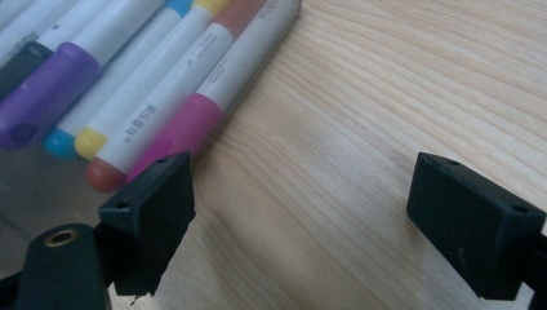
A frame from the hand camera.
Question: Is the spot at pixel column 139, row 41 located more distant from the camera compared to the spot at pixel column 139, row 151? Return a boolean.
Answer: True

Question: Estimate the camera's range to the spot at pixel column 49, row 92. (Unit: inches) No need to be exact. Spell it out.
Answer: Four inches

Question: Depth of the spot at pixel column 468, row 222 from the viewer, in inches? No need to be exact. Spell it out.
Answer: Three inches

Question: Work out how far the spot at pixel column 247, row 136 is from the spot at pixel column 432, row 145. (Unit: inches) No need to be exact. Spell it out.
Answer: Three inches

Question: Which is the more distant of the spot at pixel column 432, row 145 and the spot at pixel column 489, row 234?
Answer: The spot at pixel column 432, row 145

